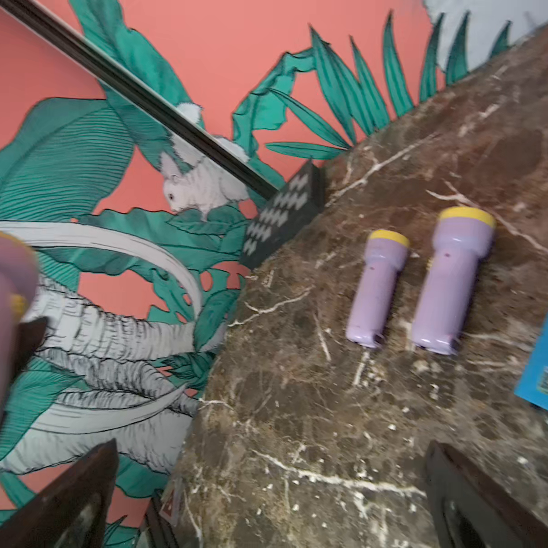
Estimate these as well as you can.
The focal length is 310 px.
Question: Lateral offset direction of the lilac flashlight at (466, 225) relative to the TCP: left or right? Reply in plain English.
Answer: Should be right.

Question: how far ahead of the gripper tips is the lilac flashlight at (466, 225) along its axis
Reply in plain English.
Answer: 7.8 inches.

